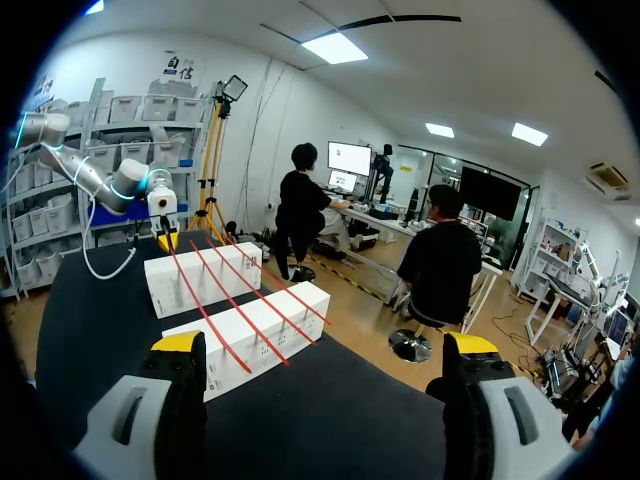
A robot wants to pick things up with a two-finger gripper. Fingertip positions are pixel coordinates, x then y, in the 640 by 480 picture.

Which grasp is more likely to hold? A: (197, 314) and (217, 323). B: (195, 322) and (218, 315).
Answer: B

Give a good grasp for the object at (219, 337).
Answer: [[201, 337], [230, 328]]

